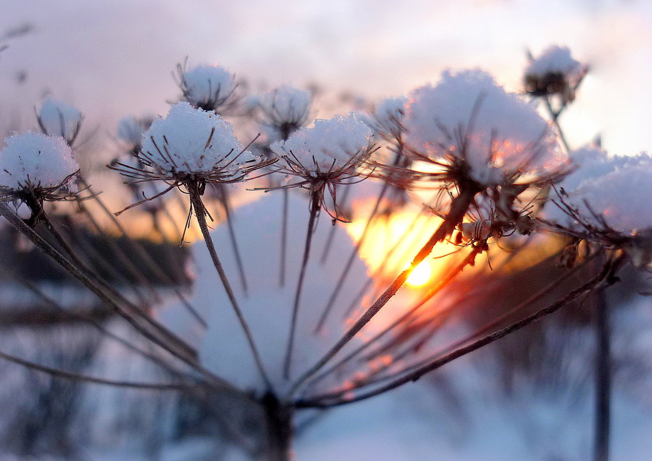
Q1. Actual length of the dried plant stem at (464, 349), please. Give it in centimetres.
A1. 5.9 centimeters

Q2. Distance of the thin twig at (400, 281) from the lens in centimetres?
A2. 8.7 centimeters

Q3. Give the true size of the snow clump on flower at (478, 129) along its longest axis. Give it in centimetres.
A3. 2.4 centimeters

